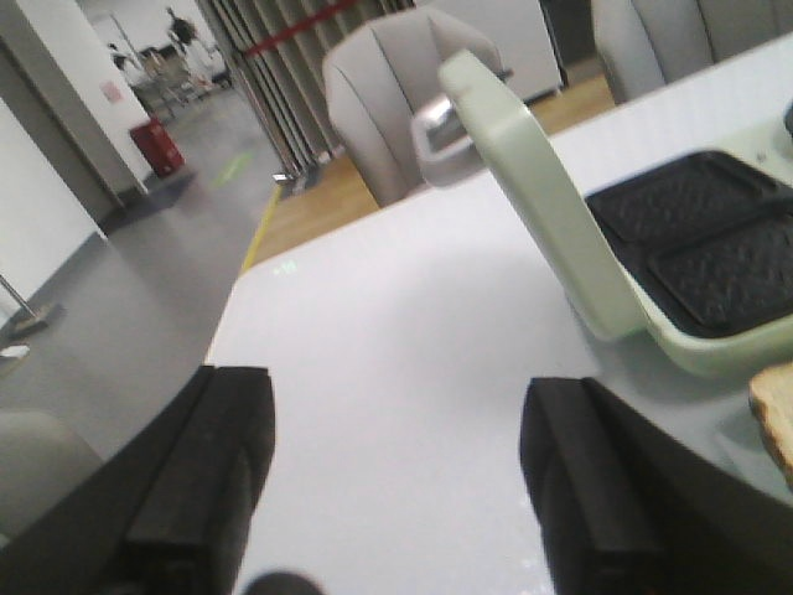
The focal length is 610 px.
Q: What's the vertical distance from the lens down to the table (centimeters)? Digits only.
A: 34
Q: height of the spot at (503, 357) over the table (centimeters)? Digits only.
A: 0
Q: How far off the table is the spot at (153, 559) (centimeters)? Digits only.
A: 29
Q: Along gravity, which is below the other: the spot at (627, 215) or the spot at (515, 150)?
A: spot at (627, 215)
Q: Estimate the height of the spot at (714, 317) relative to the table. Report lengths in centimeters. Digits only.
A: 6
